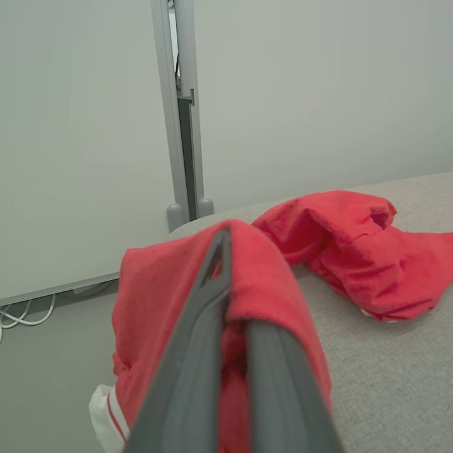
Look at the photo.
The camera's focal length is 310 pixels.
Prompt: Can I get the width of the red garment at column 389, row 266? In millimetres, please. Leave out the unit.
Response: 98

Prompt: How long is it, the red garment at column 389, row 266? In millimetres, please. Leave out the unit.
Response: 161

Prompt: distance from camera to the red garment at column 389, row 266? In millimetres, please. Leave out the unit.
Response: 237

